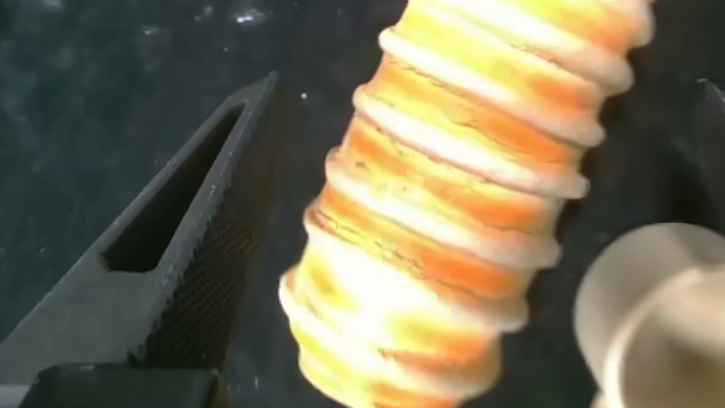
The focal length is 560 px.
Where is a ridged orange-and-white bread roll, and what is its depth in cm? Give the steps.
Pixel: (477, 139)
Endpoints: (357, 91), (587, 190)
Size in the image = √((587 − 357)² + (190 − 91)²) = 250 px
Real size ≈ 6.2 cm
Distance from the camera = focal length × real size / size in the image = 560 × 6.2 / 250 = 13.9 cm
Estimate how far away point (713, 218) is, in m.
0.166
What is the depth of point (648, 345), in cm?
15.0
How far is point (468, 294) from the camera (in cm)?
13.2
